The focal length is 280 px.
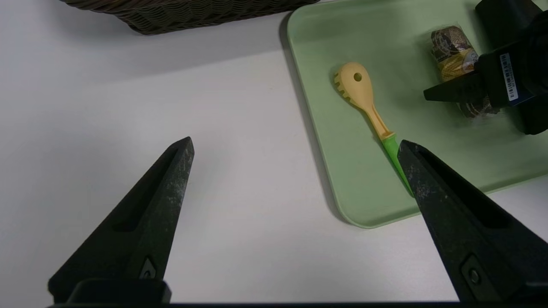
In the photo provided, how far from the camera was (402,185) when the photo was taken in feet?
1.02

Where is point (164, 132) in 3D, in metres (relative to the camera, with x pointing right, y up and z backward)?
(-0.118, 0.026, -0.299)

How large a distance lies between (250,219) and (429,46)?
308 millimetres

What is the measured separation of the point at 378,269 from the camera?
292 mm

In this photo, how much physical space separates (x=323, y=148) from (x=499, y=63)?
0.17 meters

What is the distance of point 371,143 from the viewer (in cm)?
31.6

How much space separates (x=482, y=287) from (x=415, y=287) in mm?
259

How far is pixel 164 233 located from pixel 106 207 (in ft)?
0.77

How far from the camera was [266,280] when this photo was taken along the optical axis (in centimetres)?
28.0

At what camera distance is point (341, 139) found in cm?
31.3

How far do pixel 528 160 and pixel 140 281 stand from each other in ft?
1.42

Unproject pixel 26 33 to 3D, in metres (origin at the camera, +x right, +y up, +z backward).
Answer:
(-0.275, 0.137, -0.306)

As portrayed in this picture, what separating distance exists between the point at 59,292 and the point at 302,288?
0.844ft

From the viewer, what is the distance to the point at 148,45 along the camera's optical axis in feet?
1.04

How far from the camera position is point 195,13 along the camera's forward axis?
28.4 cm

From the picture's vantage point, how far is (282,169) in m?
0.30

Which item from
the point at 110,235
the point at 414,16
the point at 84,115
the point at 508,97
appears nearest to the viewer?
the point at 110,235

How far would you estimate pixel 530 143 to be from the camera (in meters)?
0.33

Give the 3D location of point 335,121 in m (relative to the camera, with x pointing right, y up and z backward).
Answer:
(0.071, 0.039, -0.317)

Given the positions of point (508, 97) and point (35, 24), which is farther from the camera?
point (35, 24)

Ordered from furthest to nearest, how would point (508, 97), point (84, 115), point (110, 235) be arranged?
point (84, 115) > point (508, 97) > point (110, 235)

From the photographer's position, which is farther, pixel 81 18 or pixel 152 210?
pixel 81 18
